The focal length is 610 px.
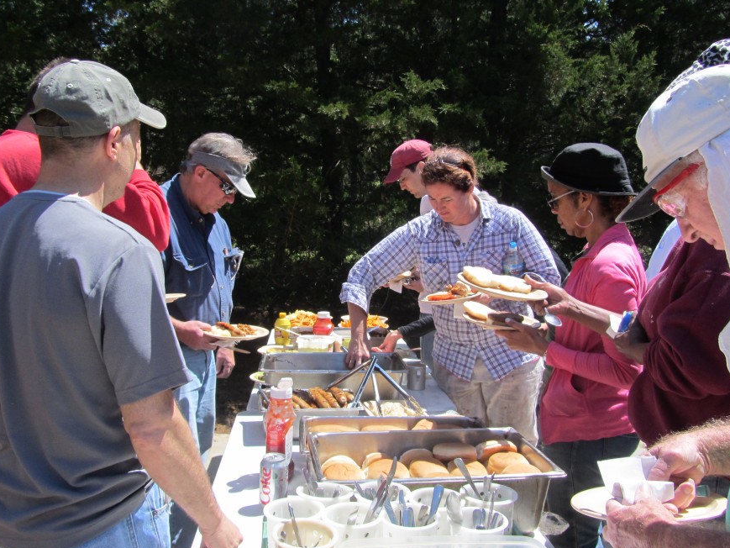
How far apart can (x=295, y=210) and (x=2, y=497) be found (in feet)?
19.9

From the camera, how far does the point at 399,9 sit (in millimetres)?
7683

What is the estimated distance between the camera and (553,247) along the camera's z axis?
26.6 feet

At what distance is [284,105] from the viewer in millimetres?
7968

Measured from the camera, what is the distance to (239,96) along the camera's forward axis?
25.6ft

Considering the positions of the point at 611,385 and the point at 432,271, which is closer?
the point at 611,385

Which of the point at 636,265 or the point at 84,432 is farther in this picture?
the point at 636,265

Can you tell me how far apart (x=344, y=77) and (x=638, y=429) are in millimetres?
7083

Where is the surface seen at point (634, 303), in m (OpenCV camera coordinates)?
(0.98, 0.11, 2.26)

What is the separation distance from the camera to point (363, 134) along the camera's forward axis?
731 centimetres

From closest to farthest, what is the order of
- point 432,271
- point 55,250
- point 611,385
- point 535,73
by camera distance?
point 55,250 → point 611,385 → point 432,271 → point 535,73

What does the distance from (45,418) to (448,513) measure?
37.1 inches

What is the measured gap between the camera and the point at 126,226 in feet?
4.24

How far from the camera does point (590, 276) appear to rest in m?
2.34

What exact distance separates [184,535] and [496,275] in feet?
6.13

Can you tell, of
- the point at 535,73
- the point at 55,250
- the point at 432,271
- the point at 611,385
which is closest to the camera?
the point at 55,250

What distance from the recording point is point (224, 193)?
9.54 ft

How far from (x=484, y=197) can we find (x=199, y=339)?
1.59m

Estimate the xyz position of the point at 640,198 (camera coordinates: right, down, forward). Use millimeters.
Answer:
(623, -170, 1398)

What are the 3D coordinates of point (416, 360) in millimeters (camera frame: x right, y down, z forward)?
(273, 462, 3261)

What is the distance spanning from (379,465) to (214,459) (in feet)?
10.5

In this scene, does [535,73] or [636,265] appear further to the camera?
[535,73]

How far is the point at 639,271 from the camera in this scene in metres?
2.35
